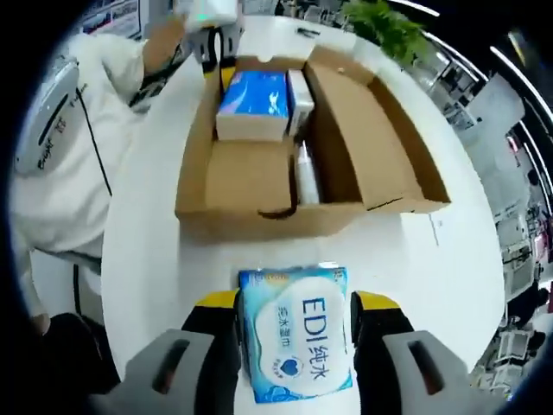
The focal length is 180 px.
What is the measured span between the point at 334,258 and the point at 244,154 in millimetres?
187

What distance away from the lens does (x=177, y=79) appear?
11.83 inches

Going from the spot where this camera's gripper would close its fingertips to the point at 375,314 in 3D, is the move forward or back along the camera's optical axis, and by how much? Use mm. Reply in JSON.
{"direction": "back", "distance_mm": 55}

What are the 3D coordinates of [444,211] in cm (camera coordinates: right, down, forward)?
(35.4, 0.3, 31.1)

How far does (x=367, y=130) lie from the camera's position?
205 millimetres

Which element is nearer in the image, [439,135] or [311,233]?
[311,233]

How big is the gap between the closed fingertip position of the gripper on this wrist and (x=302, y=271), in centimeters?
2.0

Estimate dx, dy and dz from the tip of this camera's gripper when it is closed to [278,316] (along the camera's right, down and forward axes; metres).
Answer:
(-0.021, 0.025, -0.008)

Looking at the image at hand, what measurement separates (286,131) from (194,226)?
212mm

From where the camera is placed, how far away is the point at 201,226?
141mm

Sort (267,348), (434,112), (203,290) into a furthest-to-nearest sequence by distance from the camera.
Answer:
(434,112)
(203,290)
(267,348)

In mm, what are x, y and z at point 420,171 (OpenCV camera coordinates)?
(197, -59, 223)

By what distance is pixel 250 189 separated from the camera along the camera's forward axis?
0.228 metres

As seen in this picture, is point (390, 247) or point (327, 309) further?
point (390, 247)

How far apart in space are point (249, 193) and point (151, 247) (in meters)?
0.149

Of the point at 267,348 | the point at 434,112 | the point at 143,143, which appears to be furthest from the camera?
the point at 434,112

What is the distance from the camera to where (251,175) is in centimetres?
23.6

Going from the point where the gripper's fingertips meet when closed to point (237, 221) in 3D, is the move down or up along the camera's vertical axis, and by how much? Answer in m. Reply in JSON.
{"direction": "up", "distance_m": 0.046}

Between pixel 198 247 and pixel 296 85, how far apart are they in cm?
27.4

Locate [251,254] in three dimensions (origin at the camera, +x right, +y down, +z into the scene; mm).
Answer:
(-46, 51, 201)

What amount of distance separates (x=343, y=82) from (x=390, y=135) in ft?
0.409

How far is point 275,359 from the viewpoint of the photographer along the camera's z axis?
105 millimetres

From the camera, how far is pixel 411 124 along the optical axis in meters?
0.231

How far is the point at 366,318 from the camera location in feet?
0.232

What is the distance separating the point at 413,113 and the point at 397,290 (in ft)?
1.941

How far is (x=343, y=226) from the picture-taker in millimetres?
193

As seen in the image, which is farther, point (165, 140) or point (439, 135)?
point (439, 135)
